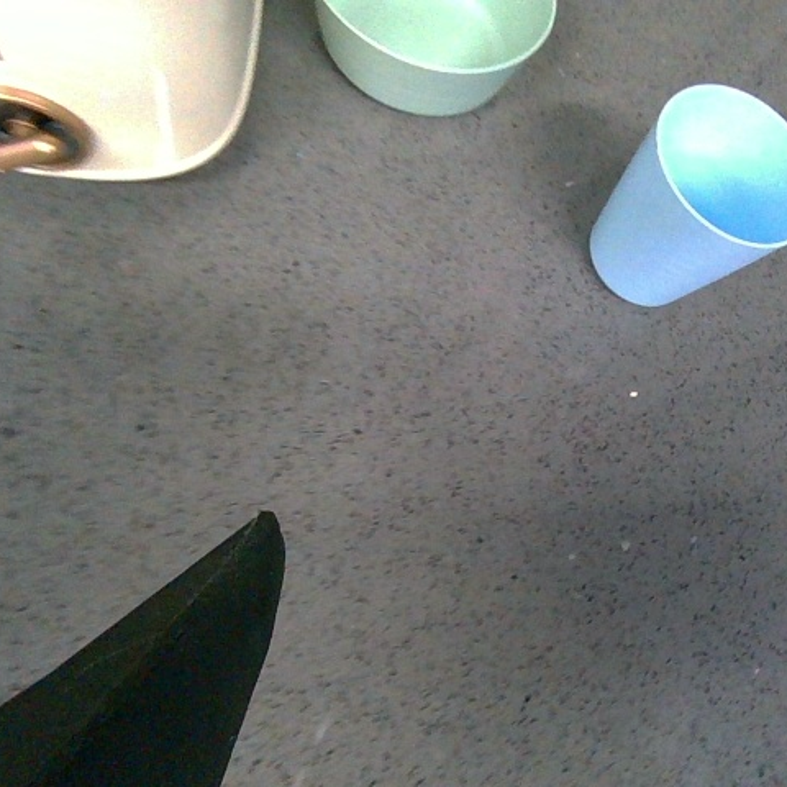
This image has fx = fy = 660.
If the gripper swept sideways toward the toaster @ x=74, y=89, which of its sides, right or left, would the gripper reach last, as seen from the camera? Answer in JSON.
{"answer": "left"}
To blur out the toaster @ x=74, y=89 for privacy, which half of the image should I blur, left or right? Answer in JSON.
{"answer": "left"}
